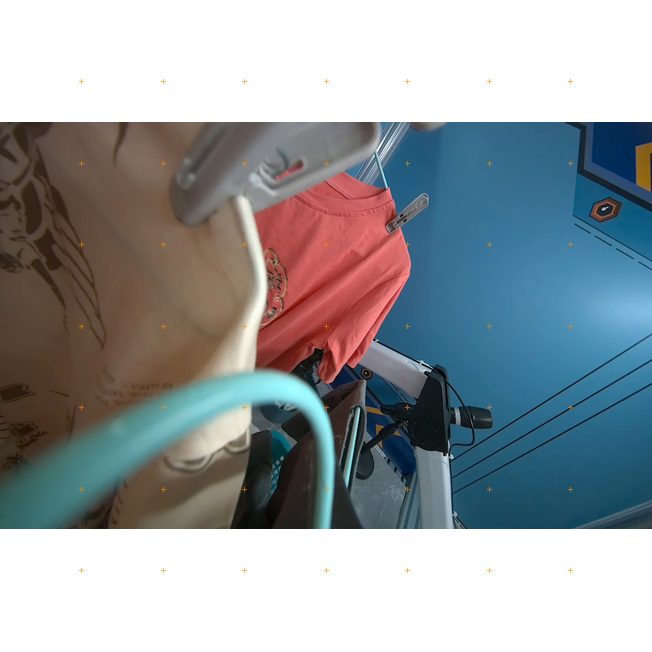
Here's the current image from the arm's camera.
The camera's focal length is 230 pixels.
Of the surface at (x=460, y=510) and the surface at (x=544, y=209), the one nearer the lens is the surface at (x=544, y=209).
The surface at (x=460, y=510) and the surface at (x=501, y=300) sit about 60.4 centimetres from each other.
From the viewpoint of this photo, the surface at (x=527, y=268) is 56.0 centimetres away.
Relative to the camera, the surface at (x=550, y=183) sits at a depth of 52.4 centimetres.
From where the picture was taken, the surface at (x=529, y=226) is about 55.0 centimetres away.
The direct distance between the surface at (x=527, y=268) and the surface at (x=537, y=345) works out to 18.1 centimetres.
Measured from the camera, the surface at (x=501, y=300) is 59.3 centimetres away.
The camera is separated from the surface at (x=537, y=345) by 56.3 centimetres.
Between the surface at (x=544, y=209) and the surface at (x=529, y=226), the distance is 4.0 centimetres.
